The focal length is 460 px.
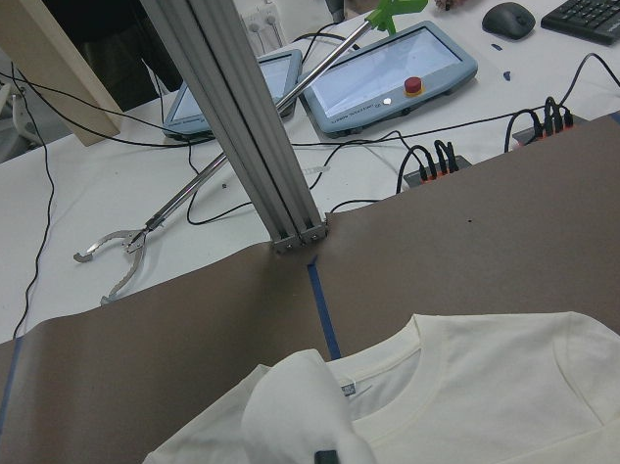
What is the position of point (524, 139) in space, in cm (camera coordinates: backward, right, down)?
(-67.1, 31.5, -13.6)

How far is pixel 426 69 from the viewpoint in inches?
33.61

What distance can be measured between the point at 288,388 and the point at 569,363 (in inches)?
11.85

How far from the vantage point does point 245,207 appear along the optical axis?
792mm

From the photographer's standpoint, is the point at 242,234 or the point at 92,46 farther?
the point at 92,46

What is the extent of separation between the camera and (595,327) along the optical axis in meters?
0.401

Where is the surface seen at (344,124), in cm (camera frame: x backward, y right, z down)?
(-82.2, 6.2, -19.3)

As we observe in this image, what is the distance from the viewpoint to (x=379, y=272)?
0.502m

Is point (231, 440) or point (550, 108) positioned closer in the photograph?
point (231, 440)

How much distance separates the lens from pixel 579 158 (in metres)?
0.520

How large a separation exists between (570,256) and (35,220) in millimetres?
976

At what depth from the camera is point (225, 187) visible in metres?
0.842

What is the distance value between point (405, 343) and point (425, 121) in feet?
1.568

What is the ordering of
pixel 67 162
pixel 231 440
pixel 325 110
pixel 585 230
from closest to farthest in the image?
pixel 231 440, pixel 585 230, pixel 325 110, pixel 67 162

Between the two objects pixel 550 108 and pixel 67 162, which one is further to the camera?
pixel 67 162

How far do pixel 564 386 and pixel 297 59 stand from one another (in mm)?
870

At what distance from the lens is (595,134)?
0.534 meters

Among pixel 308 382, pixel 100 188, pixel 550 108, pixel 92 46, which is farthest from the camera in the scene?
pixel 92 46

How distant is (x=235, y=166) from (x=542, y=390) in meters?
0.340

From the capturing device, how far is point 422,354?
43.0 cm

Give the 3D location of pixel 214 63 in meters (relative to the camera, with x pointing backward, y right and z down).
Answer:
(-0.376, -0.079, -0.139)

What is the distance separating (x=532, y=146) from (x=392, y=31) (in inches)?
20.51

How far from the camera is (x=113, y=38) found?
1.269 meters
